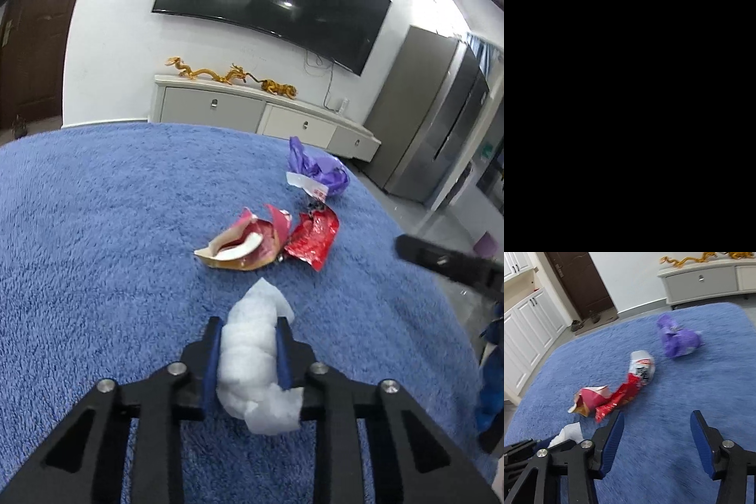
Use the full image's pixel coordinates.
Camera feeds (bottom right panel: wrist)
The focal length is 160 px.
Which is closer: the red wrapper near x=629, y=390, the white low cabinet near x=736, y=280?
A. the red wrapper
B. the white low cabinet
A.
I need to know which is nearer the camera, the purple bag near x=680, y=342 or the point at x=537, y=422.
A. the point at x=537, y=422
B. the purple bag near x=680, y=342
B.
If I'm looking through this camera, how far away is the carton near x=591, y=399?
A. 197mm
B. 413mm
A.
